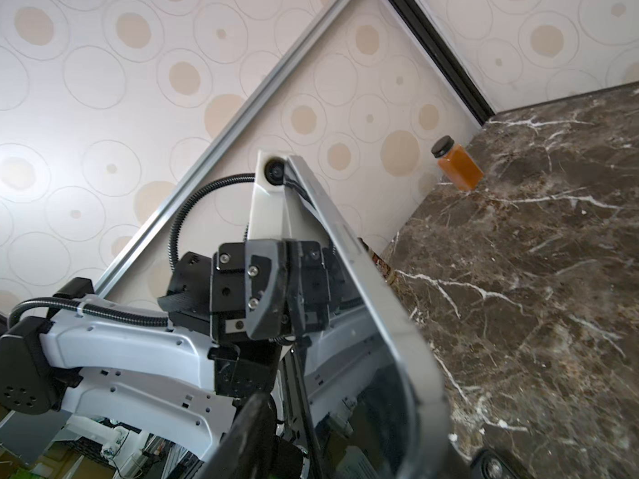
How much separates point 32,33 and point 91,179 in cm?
24.7

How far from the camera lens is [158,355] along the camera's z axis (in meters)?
0.316

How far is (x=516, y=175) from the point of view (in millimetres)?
506

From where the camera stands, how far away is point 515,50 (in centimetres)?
56.4

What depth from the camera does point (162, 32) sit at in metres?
0.600

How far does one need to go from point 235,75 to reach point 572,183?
62.7 cm

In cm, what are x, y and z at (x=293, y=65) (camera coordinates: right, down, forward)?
(-5.2, -34.4, 63.8)

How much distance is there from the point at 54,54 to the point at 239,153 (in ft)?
1.157

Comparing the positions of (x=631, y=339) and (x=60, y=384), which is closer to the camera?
(x=631, y=339)

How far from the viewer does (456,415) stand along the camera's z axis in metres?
0.345

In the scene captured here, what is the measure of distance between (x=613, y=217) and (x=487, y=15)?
0.436 m

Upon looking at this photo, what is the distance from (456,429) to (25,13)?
0.906 meters

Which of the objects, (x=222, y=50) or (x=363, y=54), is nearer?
(x=222, y=50)

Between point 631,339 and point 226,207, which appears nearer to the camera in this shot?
point 631,339

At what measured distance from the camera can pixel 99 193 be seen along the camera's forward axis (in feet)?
2.080

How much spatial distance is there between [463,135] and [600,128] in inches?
14.05

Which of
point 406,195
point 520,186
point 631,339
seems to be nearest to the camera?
point 631,339

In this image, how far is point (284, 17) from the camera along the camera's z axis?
63.4 centimetres

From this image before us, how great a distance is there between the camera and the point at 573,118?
48.0cm

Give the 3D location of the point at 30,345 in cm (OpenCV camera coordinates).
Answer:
(-27.2, 9.3, 30.5)

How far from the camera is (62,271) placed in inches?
25.67

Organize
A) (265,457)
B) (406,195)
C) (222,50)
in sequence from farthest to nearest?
(406,195)
(222,50)
(265,457)

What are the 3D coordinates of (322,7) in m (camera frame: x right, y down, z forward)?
(0.008, -0.465, 0.643)
